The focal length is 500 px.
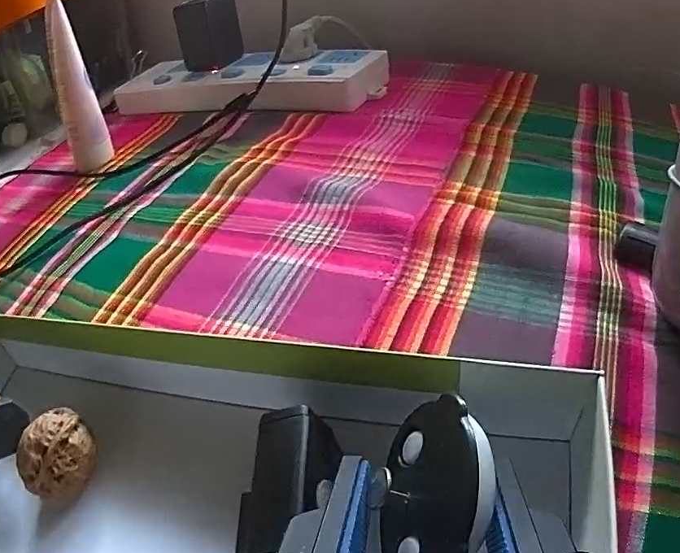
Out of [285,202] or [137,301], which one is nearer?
[137,301]

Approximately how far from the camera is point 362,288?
0.661 ft

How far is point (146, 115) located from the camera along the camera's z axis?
1.388 feet

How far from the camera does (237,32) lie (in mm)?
403

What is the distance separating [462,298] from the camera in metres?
0.190

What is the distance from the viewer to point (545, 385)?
119 mm

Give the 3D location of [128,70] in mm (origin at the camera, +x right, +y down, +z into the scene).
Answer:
(-274, -265, 559)

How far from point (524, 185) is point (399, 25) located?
283 millimetres

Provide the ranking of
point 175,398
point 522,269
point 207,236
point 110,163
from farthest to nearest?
point 110,163 → point 207,236 → point 522,269 → point 175,398

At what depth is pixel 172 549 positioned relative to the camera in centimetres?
12.9

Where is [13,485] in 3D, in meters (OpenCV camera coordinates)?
(-0.132, 0.073, 0.153)

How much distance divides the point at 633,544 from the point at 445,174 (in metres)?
0.202

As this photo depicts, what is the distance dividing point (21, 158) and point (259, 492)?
48.6cm

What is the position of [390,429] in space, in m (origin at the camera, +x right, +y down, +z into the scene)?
(0.015, 0.046, 0.147)

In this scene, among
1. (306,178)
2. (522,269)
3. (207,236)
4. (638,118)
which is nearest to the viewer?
(522,269)

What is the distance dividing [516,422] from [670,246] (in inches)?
3.30

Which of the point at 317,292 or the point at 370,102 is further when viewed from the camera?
the point at 370,102

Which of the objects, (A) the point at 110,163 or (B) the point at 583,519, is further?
(A) the point at 110,163

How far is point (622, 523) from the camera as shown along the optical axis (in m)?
0.113

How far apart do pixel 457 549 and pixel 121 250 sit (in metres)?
0.230

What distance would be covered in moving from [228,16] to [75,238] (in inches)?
9.20

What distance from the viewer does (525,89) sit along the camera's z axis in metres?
0.353

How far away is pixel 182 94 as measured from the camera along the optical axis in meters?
0.395
